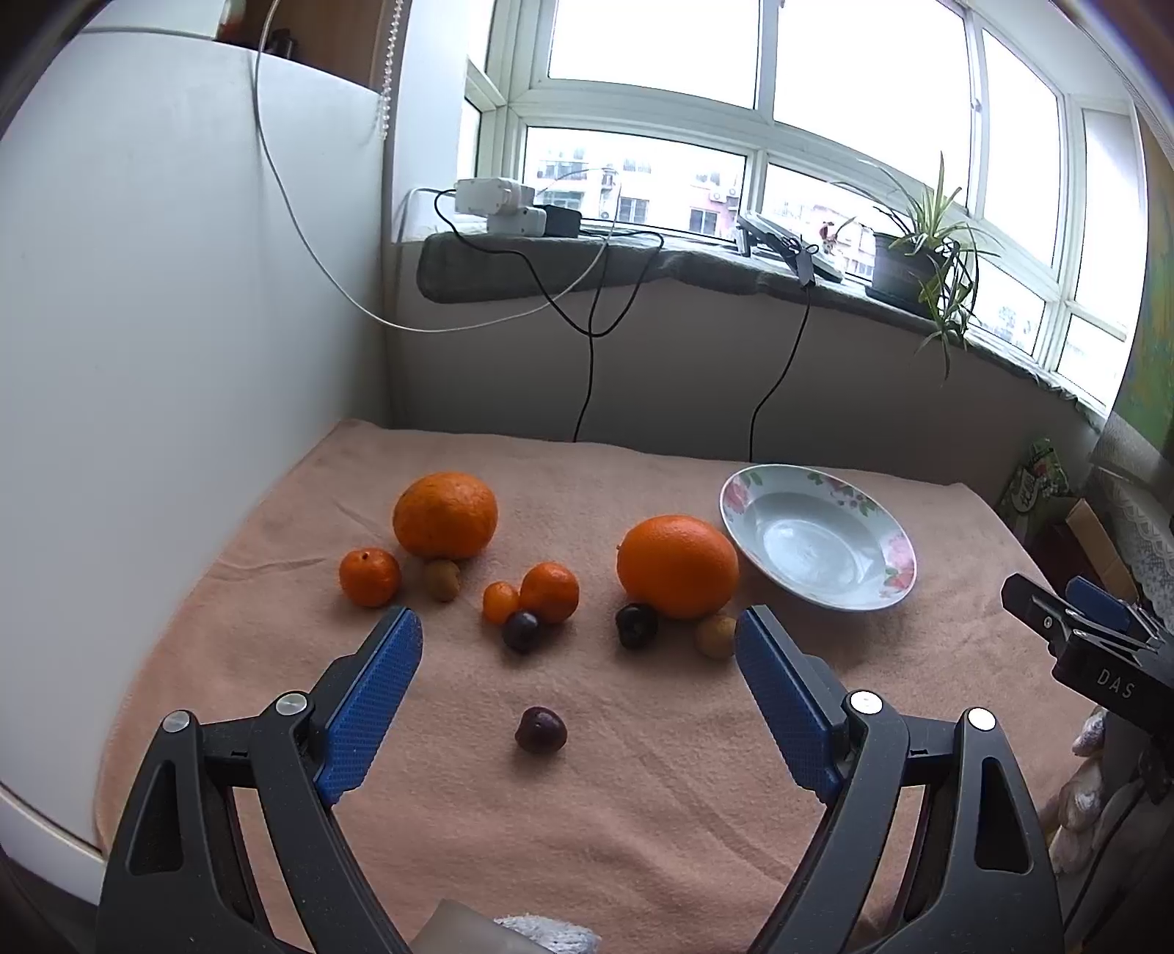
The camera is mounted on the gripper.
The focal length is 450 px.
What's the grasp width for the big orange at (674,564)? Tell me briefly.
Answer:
I'd put it at 7.4cm.
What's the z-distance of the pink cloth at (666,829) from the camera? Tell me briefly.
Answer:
It's about 16.1cm away.
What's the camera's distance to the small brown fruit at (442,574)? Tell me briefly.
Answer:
It's 27.0cm away.
